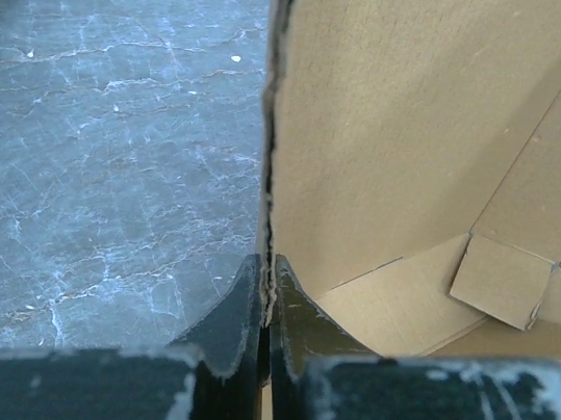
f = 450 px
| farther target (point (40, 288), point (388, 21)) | Point (40, 288). |
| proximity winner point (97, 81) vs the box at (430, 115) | The box at (430, 115). |
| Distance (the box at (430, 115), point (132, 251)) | 19.2 cm. |
